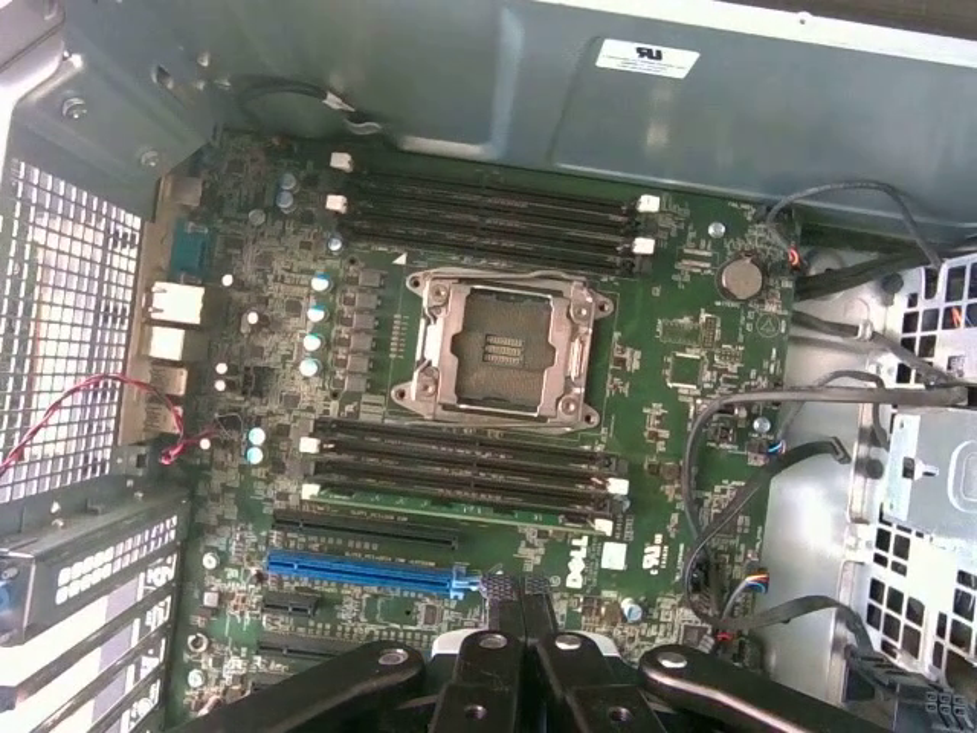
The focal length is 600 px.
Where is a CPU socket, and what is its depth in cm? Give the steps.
Position in the image: (504, 342)
Endpoints: (419, 337), (587, 357)
Size in the image = sqrt((587 - 419)**2 + (357 - 337)**2) = 169 px
Physical size ~ 8.4 cm
Depth = focal length * physical size / size in the image = 600 * 8.4 / 169 = 29.8 cm
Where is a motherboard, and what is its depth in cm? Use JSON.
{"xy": [455, 365], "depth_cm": 29.5}
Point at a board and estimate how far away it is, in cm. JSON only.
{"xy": [680, 344], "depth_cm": 30.7}
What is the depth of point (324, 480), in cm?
29.5
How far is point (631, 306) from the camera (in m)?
0.306
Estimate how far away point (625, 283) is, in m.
0.306
